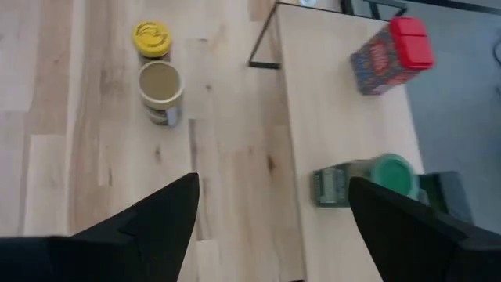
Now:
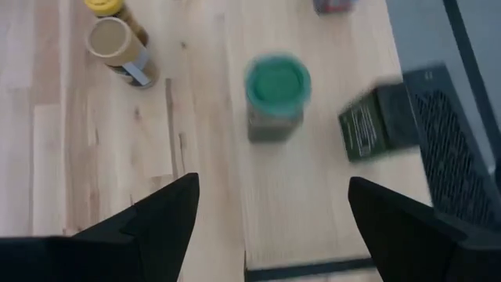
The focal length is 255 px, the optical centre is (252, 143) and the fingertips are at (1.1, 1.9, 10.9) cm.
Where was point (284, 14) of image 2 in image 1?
[333, 89]
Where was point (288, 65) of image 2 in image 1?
[394, 162]
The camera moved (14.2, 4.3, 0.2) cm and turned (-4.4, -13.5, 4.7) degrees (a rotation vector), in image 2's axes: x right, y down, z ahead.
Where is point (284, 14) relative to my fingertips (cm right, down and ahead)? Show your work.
In image 1: (333, 89)
Lens distortion: small
Without the rotation = (333, 89) rotated by (4.4, 13.5, -4.7) degrees = (402, 51)
Parallax in x = 402 - 284 = 118 px
Pixels from centre = 402 - 252 = 150 px
Depth = (focal length * move right - pixels from centre * move ahead) / parallax = (255 * 14.2 - 150 * 0.2) / 118 = (3621 - 30) / 118 = 3591 / 118 = 30.4 cm
Right of the camera = (x - centre x) * depth / focal length = (284 - 252) * 30.4 / 255 = 3.8 cm
Down from the camera = (y - centre y) * depth / focal length = (14 - 143) * 30.4 / 255 = -15.4 cm
From the fingertips = (right, down, depth) - fingertips = (3.8, -15.4, 30.4) - (1.1, 1.9, 10.9) = (2.7, -17.3, 19.5) cm
Is that point where the fingertips would close? no
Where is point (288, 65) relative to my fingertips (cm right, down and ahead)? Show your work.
In image 1: (394, 162)
Lens distortion: small
Without the rotation = (394, 162) rotated by (4.4, 13.5, -4.7) degrees = (487, 127)
Parallax in x = 487 - 288 = 199 px
Pixels from centre = 487 - 252 = 235 px
Depth = (focal length * move right - pixels from centre * move ahead) / parallax = (255 * 14.2 - 235 * 0.2) / 199 = (3621 - 47) / 199 = 3574 / 199 = 18.0 cm
Right of the camera = (x - centre x) * depth / focal length = (288 - 252) * 18.0 / 255 = 2.5 cm
Down from the camera = (y - centre y) * depth / focal length = (65 - 143) * 18.0 / 255 = -5.5 cm
From the fingertips = (right, down, depth) - fingertips = (2.5, -5.5, 18.0) - (1.1, 1.9, 10.9) = (1.4, -7.4, 7.1) cm
Is that point where the fingertips would close? no
